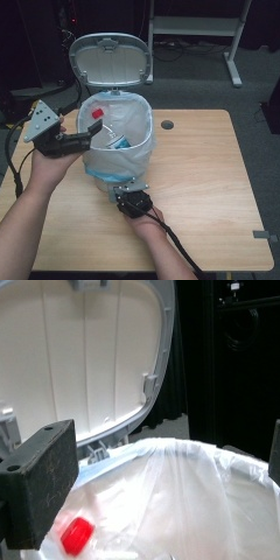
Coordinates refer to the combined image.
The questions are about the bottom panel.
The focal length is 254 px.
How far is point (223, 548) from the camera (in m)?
0.283
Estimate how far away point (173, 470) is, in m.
0.295
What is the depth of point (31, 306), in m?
0.173
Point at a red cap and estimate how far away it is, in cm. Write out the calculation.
Pixel: (77, 535)
Endpoints: (66, 530), (86, 543)
Size in pixels = √((86 - 66)² + (543 - 530)²) = 24 px
Actual size ≈ 2.2 cm
Depth = focal length · actual size / size in pixels = 254 · 2.2 / 24 = 23.3 cm
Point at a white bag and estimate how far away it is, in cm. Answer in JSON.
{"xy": [205, 490], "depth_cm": 27.8}
